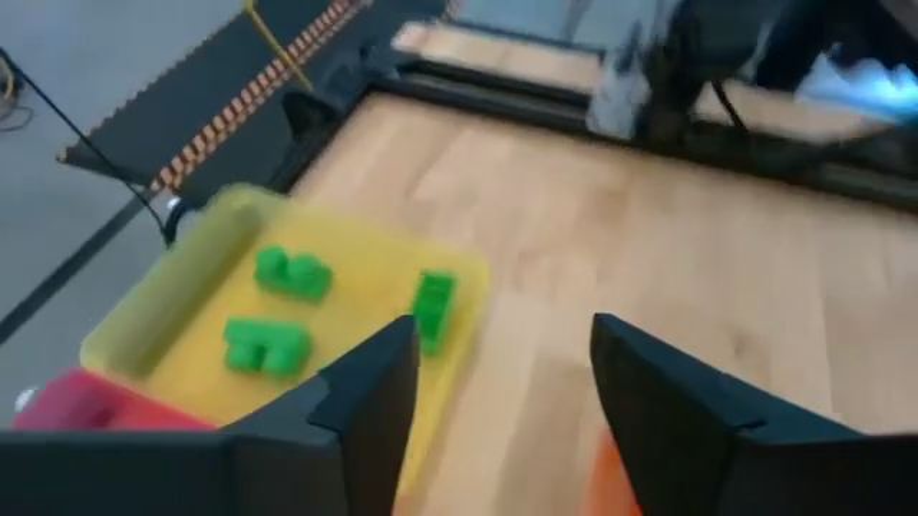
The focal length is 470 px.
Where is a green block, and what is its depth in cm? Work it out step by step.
Location: (294, 277)
Edges: (256, 263), (330, 283)
Size in pixels = sqrt((330 - 256)^2 + (283 - 263)^2) = 77 px
Real size ≈ 6.8 cm
Depth = focal length * real size / size in pixels = 470 * 6.8 / 77 = 41.5 cm
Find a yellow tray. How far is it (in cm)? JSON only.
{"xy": [154, 346], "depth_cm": 35.5}
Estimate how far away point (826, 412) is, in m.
0.359
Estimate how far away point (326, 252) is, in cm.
43.6
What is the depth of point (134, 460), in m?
0.036
